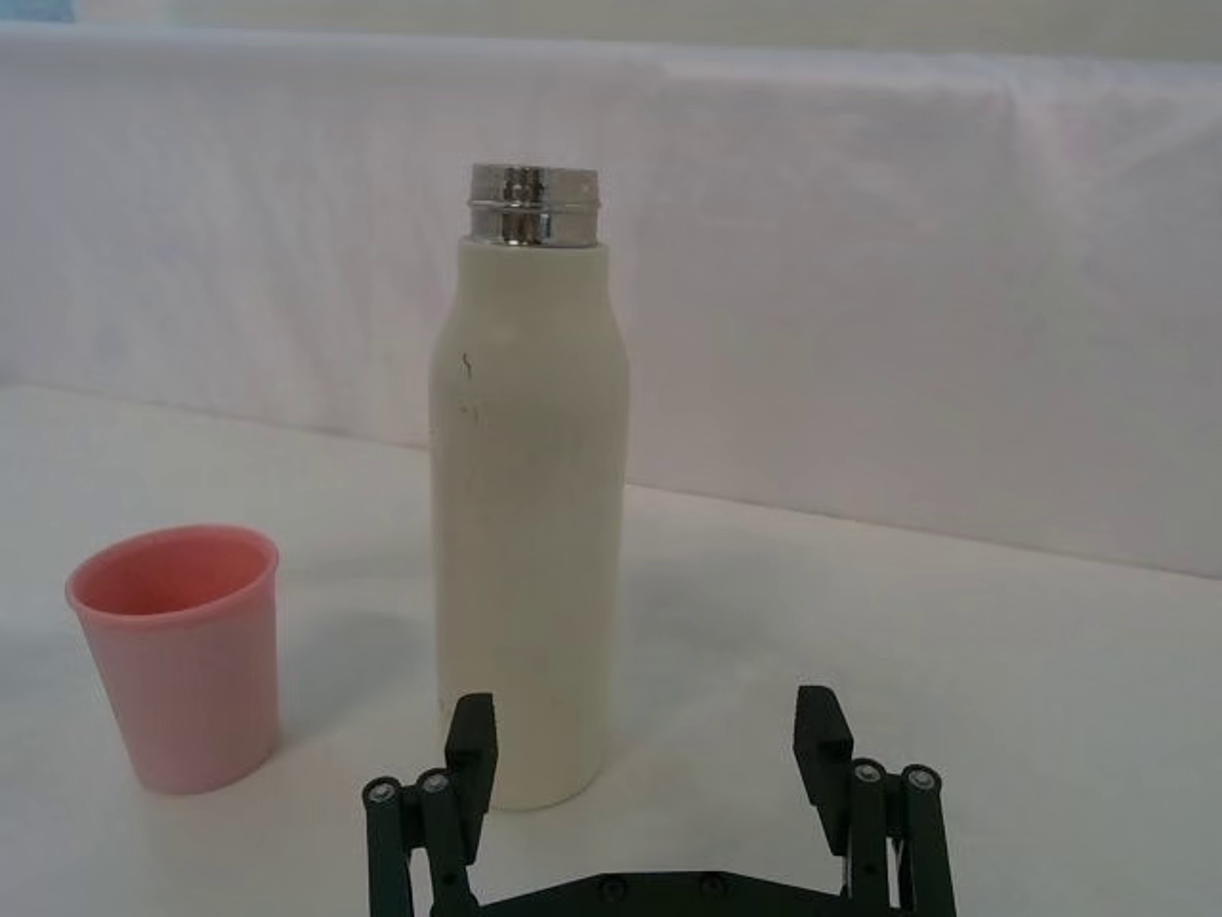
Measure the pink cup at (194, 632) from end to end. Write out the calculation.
True span ≈ 10.0 cm
Opposite edges: (155, 531), (249, 772)
Span in the image = √((249 - 155)² + (772 - 531)²) = 259 px
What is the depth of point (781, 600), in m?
0.433
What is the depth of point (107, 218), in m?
0.601
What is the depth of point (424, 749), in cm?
30.7
